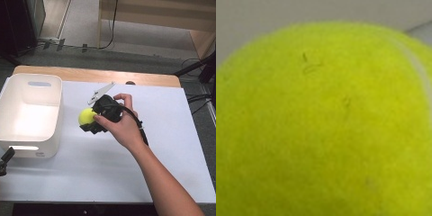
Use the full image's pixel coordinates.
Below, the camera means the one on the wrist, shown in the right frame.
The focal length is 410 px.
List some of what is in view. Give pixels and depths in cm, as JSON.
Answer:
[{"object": "yellow tennis ball", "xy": [338, 188], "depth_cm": 6.0}]

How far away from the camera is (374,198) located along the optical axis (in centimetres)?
6.0

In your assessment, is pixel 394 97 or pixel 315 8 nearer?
pixel 394 97

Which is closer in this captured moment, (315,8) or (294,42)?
(294,42)

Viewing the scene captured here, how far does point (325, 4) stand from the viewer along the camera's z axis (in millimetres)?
205

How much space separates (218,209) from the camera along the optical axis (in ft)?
0.21

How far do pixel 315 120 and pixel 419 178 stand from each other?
18 mm

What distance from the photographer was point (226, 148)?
0.07 meters

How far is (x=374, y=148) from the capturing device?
0.204ft

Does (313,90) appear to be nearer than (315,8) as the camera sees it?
Yes

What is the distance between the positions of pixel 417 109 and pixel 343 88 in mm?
12

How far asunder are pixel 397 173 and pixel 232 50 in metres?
0.16

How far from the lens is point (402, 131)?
6.4cm

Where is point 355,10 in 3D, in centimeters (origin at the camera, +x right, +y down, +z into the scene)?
(1.6, -5.0, 22.1)

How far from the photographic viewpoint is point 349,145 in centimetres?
6.2

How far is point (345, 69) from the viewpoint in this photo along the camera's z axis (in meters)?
0.07

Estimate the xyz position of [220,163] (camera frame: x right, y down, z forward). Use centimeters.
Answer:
(-1.6, 0.9, 6.4)
